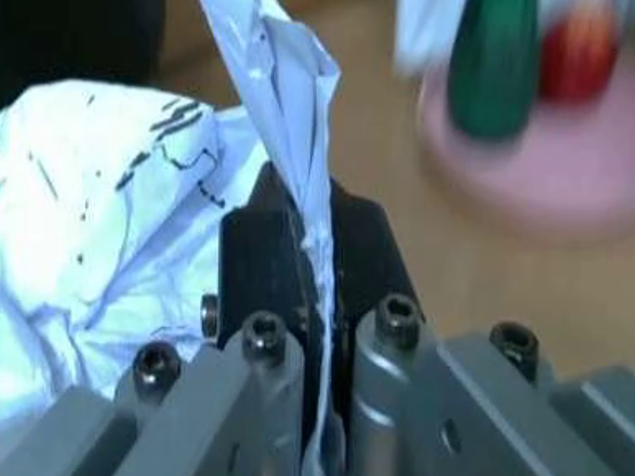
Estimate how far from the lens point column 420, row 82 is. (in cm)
around 57.3 centimetres
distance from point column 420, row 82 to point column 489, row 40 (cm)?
around 11.2 centimetres
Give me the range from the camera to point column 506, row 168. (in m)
around 0.470 metres
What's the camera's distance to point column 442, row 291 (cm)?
around 41.6 centimetres
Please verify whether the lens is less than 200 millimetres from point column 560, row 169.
no
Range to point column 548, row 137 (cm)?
around 49.3 centimetres
